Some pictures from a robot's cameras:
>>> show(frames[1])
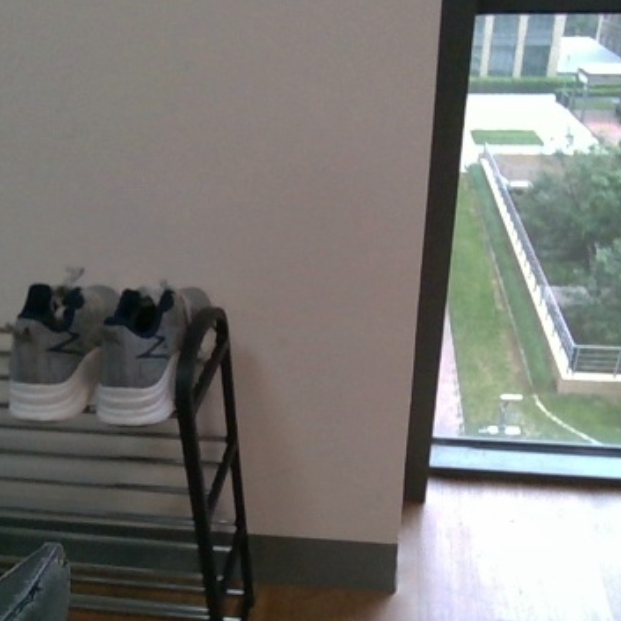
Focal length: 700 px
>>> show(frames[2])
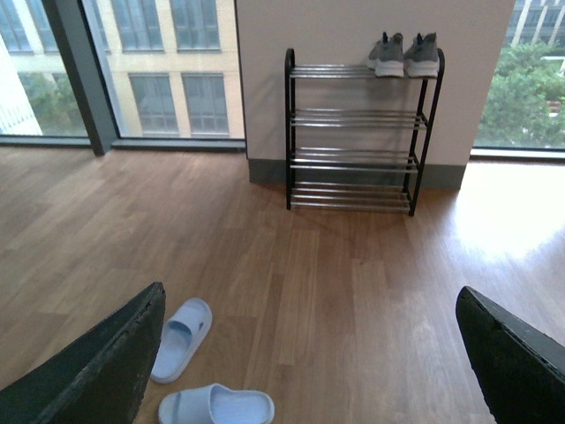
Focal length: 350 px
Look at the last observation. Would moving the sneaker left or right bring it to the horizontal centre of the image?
Left
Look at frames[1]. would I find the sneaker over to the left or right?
Left
